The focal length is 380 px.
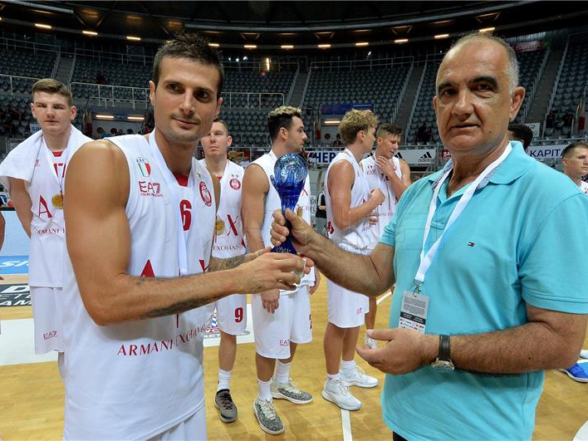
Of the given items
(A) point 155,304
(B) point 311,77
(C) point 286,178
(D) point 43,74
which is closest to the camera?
(A) point 155,304

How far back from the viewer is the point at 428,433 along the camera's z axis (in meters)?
1.17

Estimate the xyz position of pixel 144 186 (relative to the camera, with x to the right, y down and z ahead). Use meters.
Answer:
(-0.52, -0.12, 1.34)

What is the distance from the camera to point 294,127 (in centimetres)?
289

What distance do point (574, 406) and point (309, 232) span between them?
297 cm

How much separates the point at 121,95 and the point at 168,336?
677 inches

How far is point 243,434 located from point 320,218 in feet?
17.6

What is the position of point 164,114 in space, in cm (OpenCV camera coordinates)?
(-49, -40, 145)

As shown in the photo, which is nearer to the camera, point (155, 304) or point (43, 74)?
point (155, 304)

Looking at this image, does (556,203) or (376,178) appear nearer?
(556,203)

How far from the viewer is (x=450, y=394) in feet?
3.75

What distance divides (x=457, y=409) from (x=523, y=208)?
24.5 inches

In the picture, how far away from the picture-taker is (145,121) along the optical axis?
1221 cm

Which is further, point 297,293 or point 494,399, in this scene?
point 297,293

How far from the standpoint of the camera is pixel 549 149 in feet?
35.8

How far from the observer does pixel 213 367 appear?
363 cm

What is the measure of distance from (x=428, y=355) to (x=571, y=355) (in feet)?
1.23

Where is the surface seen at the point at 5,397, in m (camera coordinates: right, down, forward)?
(-2.27, 1.39, 3.05)

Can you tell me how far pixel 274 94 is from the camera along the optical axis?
21.9 m

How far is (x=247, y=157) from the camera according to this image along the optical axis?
600 inches

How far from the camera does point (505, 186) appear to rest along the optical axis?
1123mm

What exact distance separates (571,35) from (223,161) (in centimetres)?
2343

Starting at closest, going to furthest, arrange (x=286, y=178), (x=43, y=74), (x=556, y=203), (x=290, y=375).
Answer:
1. (x=556, y=203)
2. (x=286, y=178)
3. (x=290, y=375)
4. (x=43, y=74)
